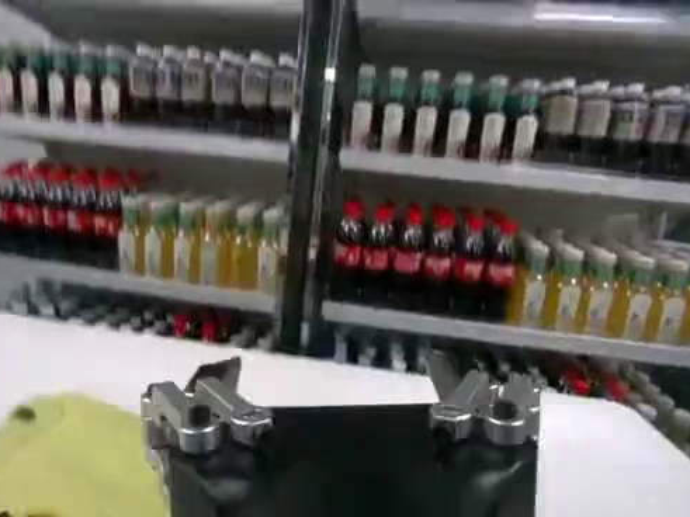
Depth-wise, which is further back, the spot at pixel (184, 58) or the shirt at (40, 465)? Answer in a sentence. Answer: As for the spot at pixel (184, 58) and the shirt at (40, 465), the farther away is the spot at pixel (184, 58).
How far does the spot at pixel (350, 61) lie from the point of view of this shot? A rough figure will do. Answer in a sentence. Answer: Seen from the camera, the spot at pixel (350, 61) lies at a depth of 1068mm.
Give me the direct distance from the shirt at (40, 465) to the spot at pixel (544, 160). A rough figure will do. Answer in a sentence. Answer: The real-world distance between the shirt at (40, 465) and the spot at pixel (544, 160) is approximately 1088mm.
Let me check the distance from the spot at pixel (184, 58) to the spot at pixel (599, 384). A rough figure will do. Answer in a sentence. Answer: distance from the spot at pixel (184, 58) to the spot at pixel (599, 384) is roughly 1278mm
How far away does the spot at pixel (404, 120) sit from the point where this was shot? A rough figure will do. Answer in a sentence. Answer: Seen from the camera, the spot at pixel (404, 120) lies at a depth of 1106mm.
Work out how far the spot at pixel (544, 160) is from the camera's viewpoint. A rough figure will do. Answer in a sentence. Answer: The distance from the camera to the spot at pixel (544, 160) is 1089mm.
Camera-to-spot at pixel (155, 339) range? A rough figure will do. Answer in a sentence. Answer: The camera is separated from the spot at pixel (155, 339) by 617mm.
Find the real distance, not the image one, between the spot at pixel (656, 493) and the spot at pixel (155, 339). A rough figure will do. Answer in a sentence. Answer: The segment joining the spot at pixel (656, 493) and the spot at pixel (155, 339) has a length of 579mm.
